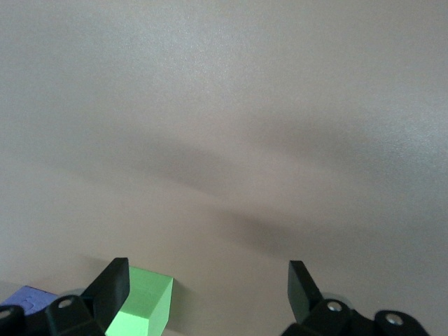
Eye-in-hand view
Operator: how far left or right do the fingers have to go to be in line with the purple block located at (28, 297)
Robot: left by 0.227 m
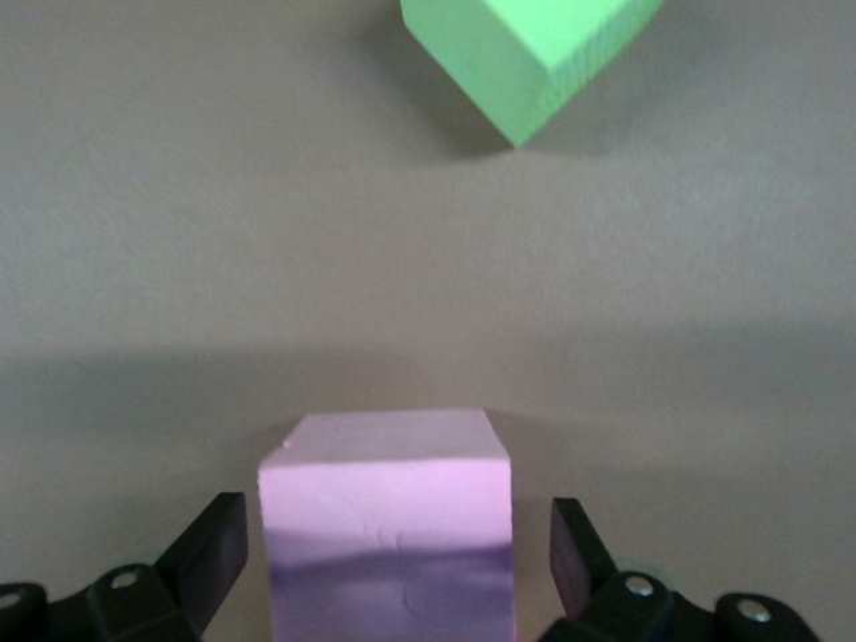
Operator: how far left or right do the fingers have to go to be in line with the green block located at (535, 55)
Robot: right by 0.035 m
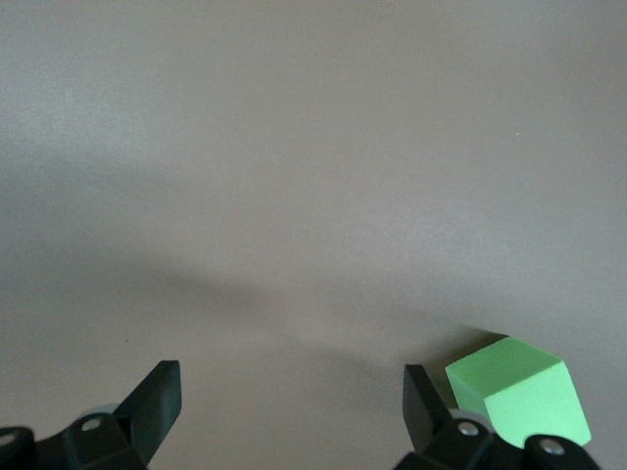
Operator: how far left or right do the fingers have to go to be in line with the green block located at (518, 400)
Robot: right by 0.140 m
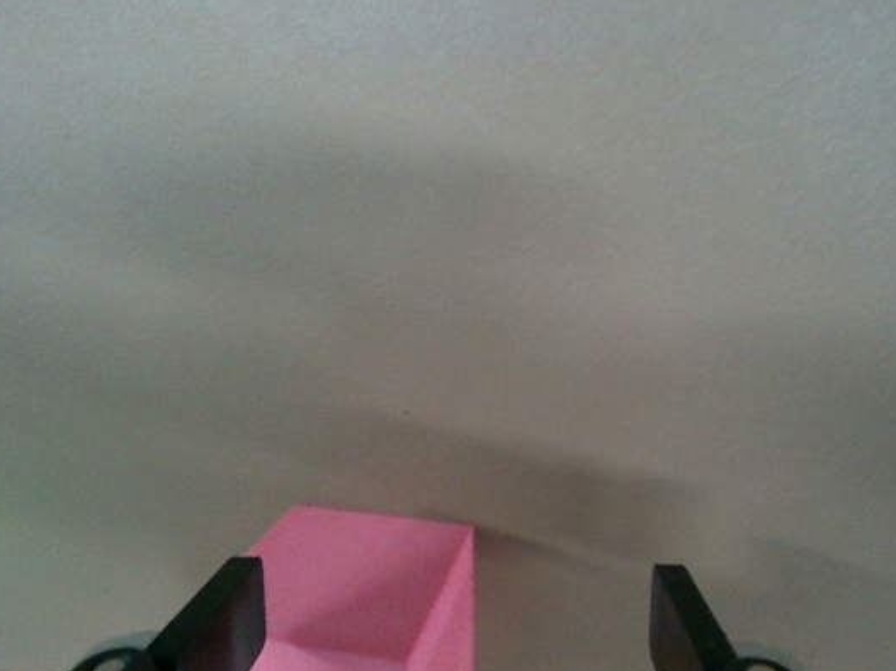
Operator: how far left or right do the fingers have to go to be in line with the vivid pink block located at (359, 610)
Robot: left by 0.024 m
